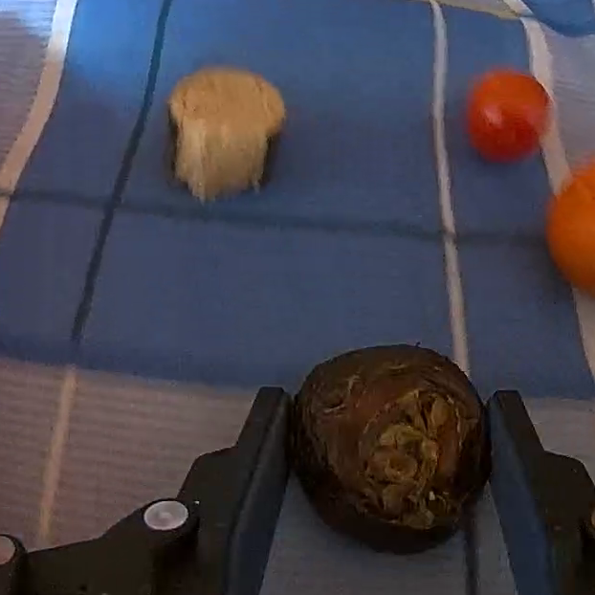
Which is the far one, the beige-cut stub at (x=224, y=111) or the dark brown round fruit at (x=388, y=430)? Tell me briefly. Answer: The beige-cut stub sits farther back.
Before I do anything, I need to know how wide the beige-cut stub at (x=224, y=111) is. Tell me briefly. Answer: Somewhere near 1 inch.
